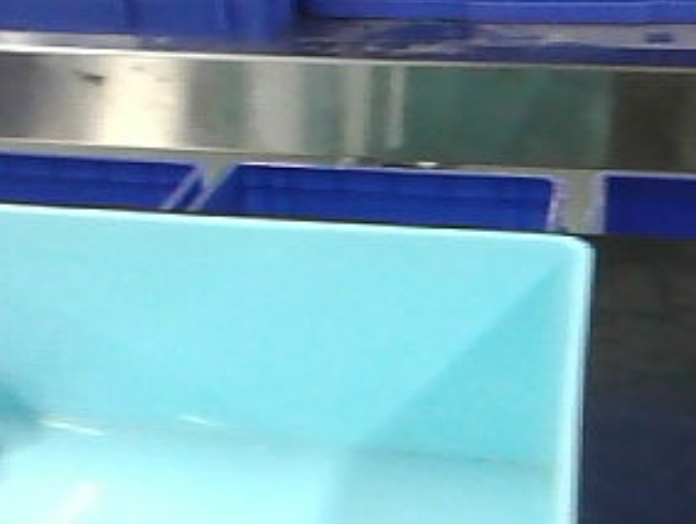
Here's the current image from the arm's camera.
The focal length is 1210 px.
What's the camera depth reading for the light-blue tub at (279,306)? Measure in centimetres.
49.2 cm

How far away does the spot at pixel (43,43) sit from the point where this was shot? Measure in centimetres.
75.2 cm

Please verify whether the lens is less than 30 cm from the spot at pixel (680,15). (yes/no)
no

